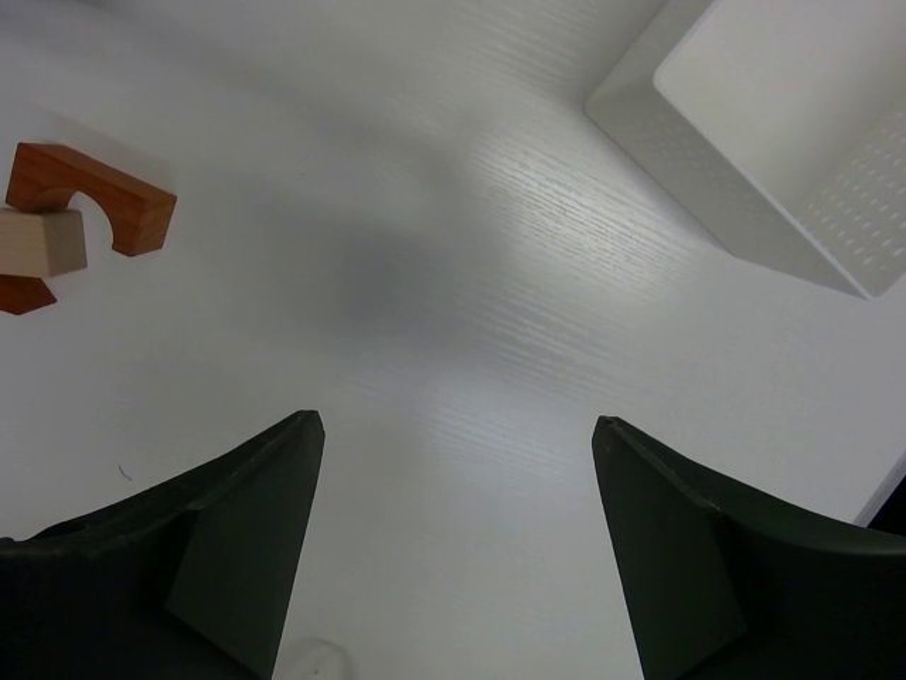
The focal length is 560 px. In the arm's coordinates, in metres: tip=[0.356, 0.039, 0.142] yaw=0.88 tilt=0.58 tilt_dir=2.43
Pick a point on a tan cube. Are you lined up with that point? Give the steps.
Tan cube: pixel (43, 247)
Spot straight below the gripper: (451, 306)
Gap right in the picture ≈ -0.192 m
Gap up in the picture ≈ 0.037 m
Picture right, in the arm's axes = (cos(yaw), sin(yaw)) = (cos(0.88), sin(0.88)) = (0.637, 0.771)
Picture up, in the arm's axes = (-sin(yaw), cos(yaw)) = (-0.771, 0.637)
Move = gap right × picture right + gap up × picture up = -0.192 × (0.637, 0.771) + 0.037 × (-0.771, 0.637) = (-0.151, -0.124) m
New position = tip + move = (0.356, 0.039) + (-0.151, -0.124) = (0.205, -0.085) m
Length of the move = √((-0.151)² + (-0.124)²) = 0.195 m
Lined up (within 0.02 m)? 0.195 ≥ 0.02, so no
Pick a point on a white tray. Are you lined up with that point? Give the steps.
White tray: pixel (762, 106)
Spot straight below the gripper: (451, 306)
Gap right in the picture ≈ 0.154 m
Gap up in the picture ≈ 0.100 m
Picture right, in the arm's axes = (cos(yaw), sin(yaw)) = (cos(0.88), sin(0.88)) = (0.637, 0.771)
Picture up, in the arm's axes = (-sin(yaw), cos(yaw)) = (-0.771, 0.637)
Move = gap right × picture right + gap up × picture up = 0.154 × (0.637, 0.771) + 0.100 × (-0.771, 0.637) = (0.021, 0.182) m
New position = tip + move = (0.356, 0.039) + (0.021, 0.182) = (0.377, 0.221) m
Length of the move = √(0.021² + 0.182²) = 0.183 m
Lined up (within 0.02 m)? 0.183 ≥ 0.02, so no
